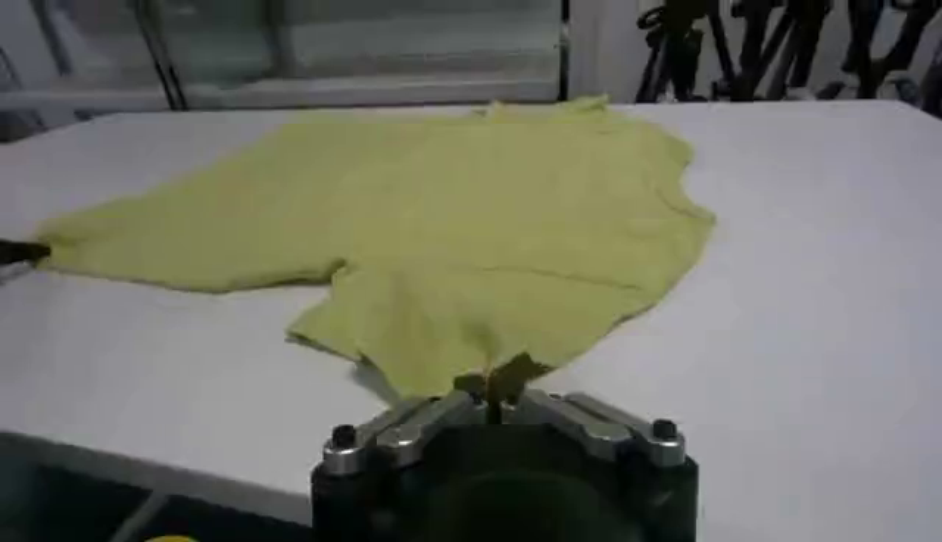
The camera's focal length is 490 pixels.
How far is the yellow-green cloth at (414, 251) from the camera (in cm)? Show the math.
True size ≈ 48.9 cm
Endpoints: (47, 265), (704, 240)
Size in the image = √((704 − 47)² + (265 − 240)²) = 657 px
Distance from the camera = focal length × true size / size in the image = 490 × 48.9 / 657 = 36.5 cm
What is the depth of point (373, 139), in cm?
59.6
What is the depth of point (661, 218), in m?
0.356
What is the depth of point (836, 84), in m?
1.129
